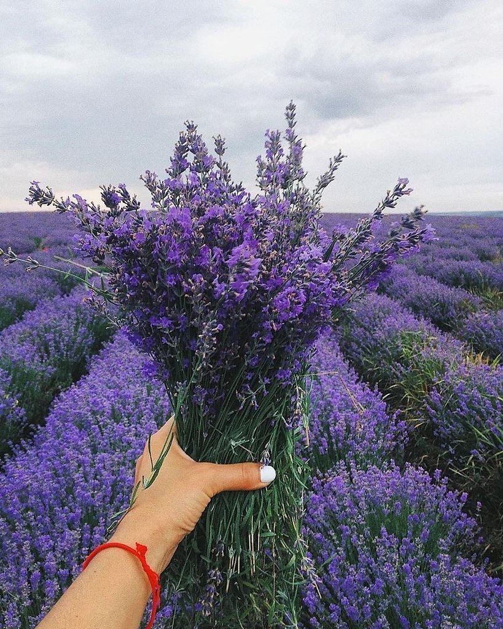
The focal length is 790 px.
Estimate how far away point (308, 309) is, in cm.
62.3
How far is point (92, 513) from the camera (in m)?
0.927
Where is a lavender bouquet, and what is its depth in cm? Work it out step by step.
Pixel: (233, 340)
Edge pixels: (218, 136), (248, 623)
Span in pixels = sqrt((248 - 218)**2 + (623 - 136)**2) = 488 px
Physical span ~ 40.0 cm
Depth = focal length * physical span / span in pixels = 790 * 40.0 / 488 = 64.8 cm
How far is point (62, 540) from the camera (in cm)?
86.3
